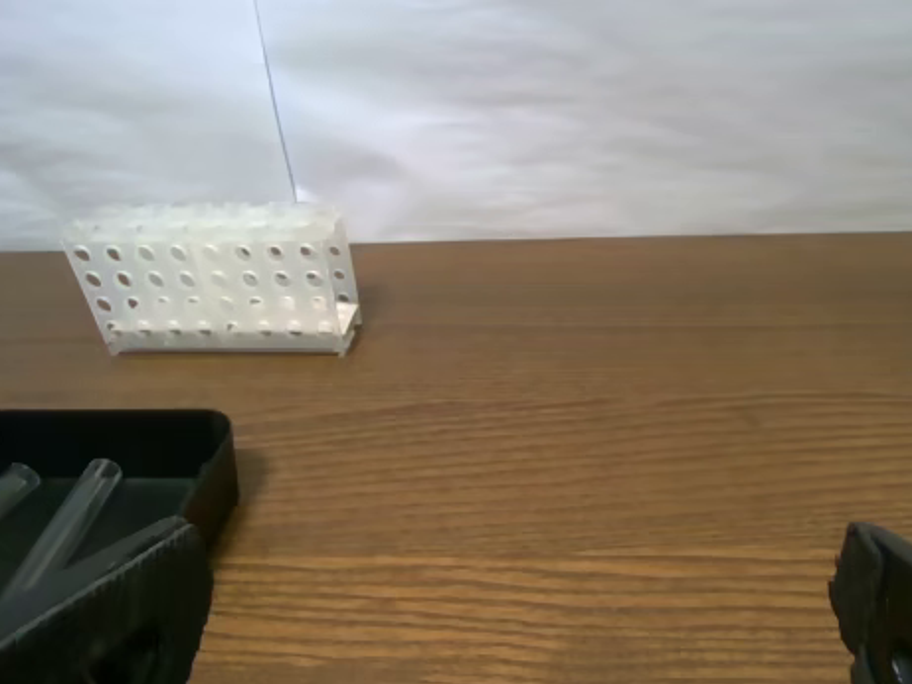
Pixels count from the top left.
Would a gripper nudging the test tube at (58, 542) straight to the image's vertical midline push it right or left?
right
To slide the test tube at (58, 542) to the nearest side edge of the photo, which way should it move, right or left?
left
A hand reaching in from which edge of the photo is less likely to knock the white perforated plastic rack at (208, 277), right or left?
right
